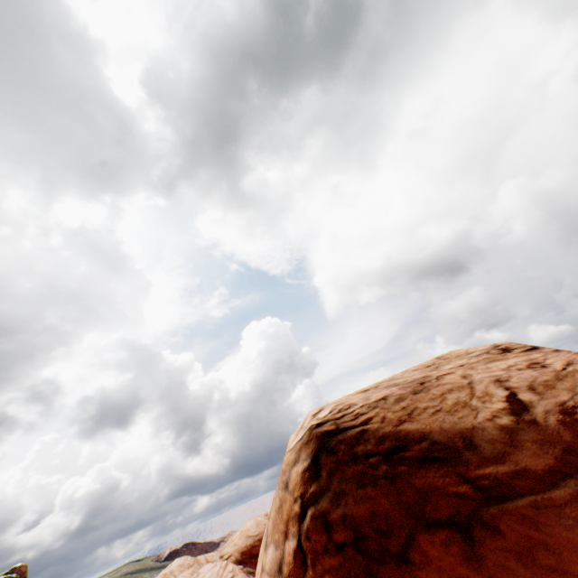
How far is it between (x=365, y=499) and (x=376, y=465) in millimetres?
518

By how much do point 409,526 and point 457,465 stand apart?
1.17 m

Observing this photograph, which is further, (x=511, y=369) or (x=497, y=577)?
(x=511, y=369)

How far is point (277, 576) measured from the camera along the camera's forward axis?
4.92m

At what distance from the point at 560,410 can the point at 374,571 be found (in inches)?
163

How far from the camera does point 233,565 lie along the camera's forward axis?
17.2 m

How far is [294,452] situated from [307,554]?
149 centimetres

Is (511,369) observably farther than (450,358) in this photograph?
No

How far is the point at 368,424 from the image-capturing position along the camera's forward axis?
18.3 ft

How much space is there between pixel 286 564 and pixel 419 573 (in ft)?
7.24

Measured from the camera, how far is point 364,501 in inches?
176

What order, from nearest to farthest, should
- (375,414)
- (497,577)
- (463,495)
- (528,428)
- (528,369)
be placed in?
(497,577) → (463,495) → (528,428) → (375,414) → (528,369)

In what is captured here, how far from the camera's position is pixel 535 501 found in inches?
152

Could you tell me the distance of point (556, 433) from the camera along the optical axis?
4598 millimetres

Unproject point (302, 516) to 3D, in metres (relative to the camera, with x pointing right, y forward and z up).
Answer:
(0.23, 4.79, -3.77)

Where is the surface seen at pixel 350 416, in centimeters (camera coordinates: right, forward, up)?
(128, 597, -264)

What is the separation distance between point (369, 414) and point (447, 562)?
2.47m

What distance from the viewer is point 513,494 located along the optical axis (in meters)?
3.98

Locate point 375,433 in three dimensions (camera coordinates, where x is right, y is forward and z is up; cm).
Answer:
(158, 529, -263)

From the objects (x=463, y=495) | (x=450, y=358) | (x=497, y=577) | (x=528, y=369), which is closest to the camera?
(x=497, y=577)

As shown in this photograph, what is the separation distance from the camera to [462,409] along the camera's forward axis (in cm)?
560

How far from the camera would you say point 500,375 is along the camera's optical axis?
676 cm

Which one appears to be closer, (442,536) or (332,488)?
(442,536)
